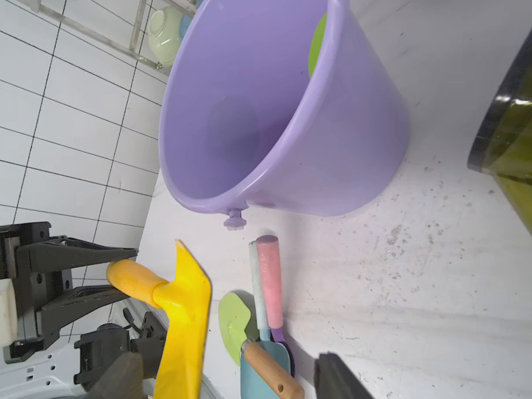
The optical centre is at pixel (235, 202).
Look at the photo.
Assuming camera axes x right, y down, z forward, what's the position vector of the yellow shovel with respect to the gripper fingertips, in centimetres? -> (-6.8, 0.1, 11.4)
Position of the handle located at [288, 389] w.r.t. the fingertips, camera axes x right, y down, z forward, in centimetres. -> (6.0, 12.4, 19.6)
